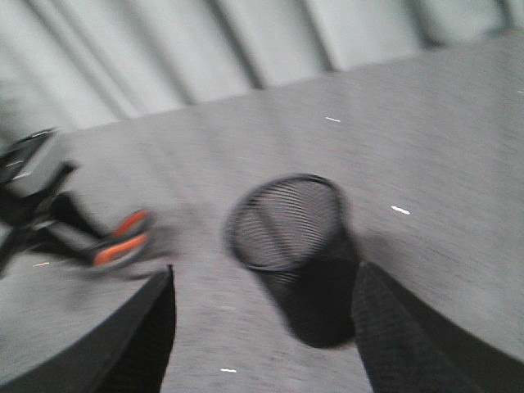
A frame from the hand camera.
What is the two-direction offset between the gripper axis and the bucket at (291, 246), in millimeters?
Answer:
24mm right, then 92mm down
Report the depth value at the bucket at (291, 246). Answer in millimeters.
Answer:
about 336mm
